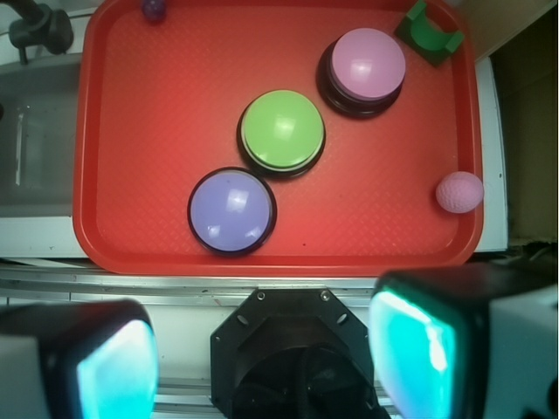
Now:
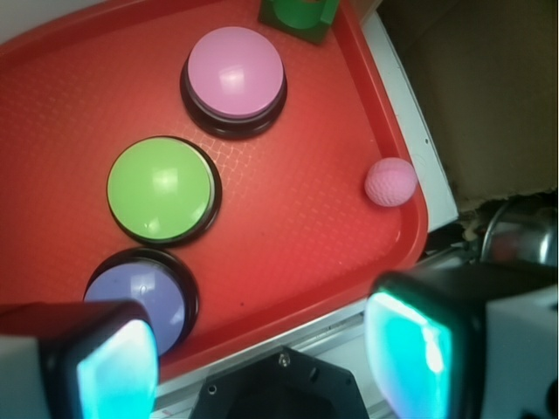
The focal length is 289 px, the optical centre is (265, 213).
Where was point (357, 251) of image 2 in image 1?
[411, 241]
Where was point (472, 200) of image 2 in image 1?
[522, 238]
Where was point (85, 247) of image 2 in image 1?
[205, 155]
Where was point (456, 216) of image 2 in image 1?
[504, 248]
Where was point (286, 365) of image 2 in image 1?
[325, 300]
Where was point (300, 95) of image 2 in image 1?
[407, 100]
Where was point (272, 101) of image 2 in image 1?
[386, 95]
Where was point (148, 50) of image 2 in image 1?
[302, 28]
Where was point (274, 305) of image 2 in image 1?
[328, 256]
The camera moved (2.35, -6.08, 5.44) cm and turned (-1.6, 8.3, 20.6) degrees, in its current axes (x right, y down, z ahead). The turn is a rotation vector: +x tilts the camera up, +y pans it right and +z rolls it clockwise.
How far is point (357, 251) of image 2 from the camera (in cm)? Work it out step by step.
In image 1: (411, 241)
Lens distortion: small
With the camera's turn undone = (411, 241) rotated by (1.6, -8.3, -20.6) degrees = (362, 189)
Parallax in y = 189 - 251 = -62 px
Pixels from centre = 189 - 213 = -24 px
Depth = (focal length · move down - pixels from centre · move ahead) / parallax = (289 · (-6.08) - (-24) · 5.44) / (-62) = (-1757.12 - (-130.56)) / (-62) = -1626.56 / (-62) = 26.2 cm
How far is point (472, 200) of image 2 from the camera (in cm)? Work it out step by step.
In image 1: (522, 238)
Lens distortion: too large to triangulate
Depth by eye ≈ 26.9 cm
